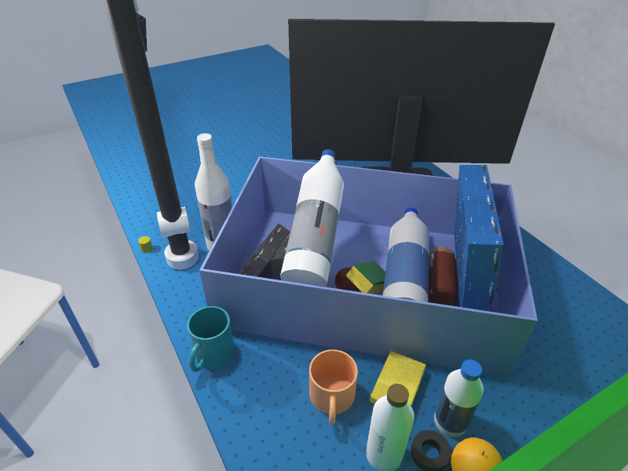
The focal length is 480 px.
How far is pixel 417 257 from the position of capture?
0.968 meters

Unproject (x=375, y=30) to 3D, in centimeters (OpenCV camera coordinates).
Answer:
(14.1, -46.8, 109.0)

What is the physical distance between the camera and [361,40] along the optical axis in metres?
1.106

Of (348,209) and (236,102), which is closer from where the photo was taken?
(348,209)

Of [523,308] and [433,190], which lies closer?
[523,308]

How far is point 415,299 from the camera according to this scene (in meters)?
0.884

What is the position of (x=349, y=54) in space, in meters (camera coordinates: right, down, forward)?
(0.084, -0.428, 1.129)

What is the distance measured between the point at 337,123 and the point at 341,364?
2.112 ft

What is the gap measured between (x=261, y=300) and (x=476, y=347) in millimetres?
407

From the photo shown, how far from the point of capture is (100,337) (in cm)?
207.0

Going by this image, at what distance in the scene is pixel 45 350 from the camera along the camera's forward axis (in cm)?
202.0

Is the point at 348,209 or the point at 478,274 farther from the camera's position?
the point at 348,209

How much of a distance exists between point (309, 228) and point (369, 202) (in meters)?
0.349

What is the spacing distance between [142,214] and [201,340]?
543 mm

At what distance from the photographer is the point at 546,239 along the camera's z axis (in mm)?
2558

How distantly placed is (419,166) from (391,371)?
0.752 m

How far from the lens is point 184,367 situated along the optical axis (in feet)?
3.040

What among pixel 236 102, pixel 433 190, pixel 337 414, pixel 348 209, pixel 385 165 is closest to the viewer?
pixel 337 414

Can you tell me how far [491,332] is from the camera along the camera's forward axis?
0.843m

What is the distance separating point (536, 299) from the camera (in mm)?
1061

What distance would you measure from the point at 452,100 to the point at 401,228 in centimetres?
39.4

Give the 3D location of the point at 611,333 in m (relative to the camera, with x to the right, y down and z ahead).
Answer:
(0.619, 0.203, 0.993)

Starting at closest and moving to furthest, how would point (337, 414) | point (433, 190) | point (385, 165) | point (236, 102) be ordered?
point (337, 414) < point (433, 190) < point (385, 165) < point (236, 102)
